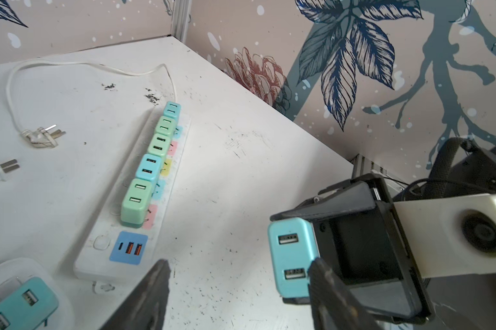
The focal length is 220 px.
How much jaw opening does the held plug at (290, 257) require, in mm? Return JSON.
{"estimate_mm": 28}
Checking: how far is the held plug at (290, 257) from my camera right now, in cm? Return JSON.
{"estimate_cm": 13.2}
